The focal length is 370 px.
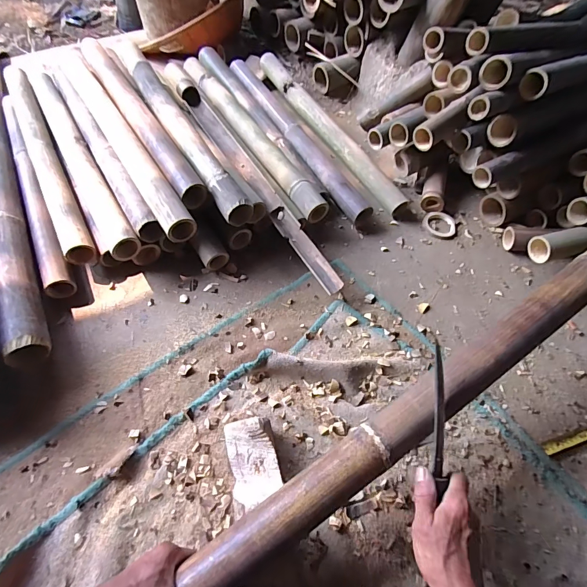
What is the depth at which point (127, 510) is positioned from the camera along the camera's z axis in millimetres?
519

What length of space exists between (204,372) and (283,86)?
844 millimetres

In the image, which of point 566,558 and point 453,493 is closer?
point 453,493

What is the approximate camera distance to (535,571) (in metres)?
0.51

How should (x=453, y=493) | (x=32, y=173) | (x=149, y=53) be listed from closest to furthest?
(x=453, y=493) < (x=32, y=173) < (x=149, y=53)

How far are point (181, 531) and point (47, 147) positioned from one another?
82.9 centimetres

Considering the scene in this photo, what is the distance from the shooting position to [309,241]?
0.76 m

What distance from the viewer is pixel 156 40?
1.18 metres

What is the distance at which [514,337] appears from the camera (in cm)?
52.8

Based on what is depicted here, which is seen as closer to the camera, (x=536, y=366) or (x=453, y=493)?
(x=453, y=493)

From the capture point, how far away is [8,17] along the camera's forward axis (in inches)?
64.60

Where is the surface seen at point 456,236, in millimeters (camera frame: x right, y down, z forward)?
(372, -130, 853)

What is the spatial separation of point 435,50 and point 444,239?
47.0 cm

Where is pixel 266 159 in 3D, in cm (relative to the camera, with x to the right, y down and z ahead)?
(-6.2, -30.4, 85.7)

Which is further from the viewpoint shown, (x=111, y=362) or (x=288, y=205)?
(x=288, y=205)

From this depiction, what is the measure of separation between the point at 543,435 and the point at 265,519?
487 millimetres

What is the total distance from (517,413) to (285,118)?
0.84 meters

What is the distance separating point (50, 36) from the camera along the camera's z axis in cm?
164.6

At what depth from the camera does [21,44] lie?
1606 mm

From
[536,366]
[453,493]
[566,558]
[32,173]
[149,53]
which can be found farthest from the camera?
[149,53]

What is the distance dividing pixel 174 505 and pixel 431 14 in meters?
1.16

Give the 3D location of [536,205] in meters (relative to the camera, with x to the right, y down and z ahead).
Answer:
(0.541, -0.196, 0.834)

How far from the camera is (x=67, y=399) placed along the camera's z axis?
60.3cm
